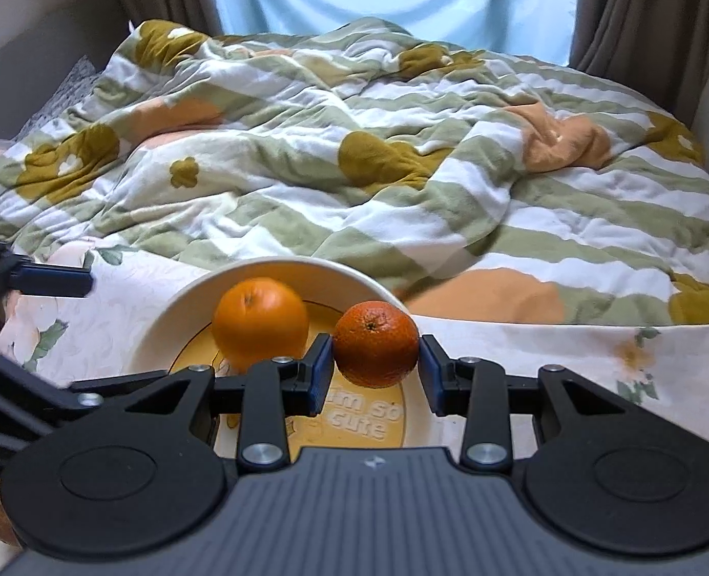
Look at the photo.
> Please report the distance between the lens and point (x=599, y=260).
44.4cm
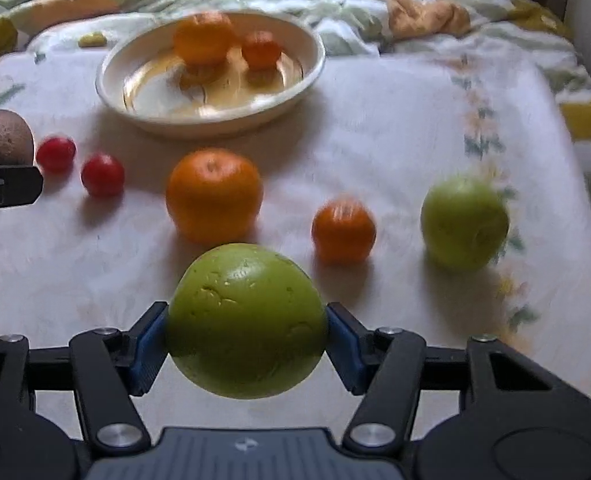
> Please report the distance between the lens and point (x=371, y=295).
23.6cm
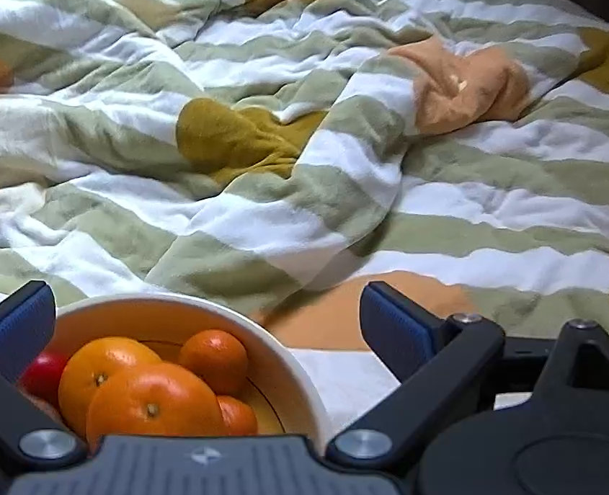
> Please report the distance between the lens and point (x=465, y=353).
8.8cm
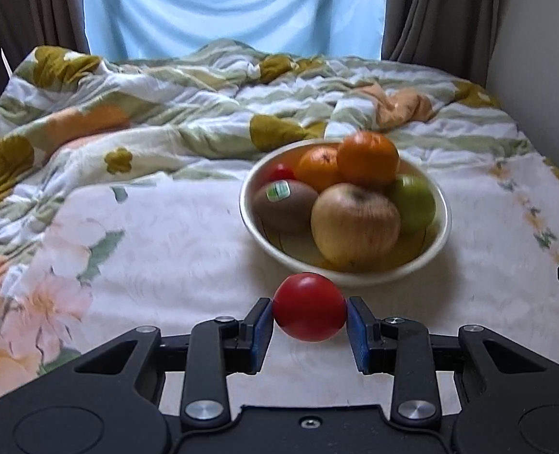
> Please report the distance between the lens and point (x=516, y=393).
5.6cm
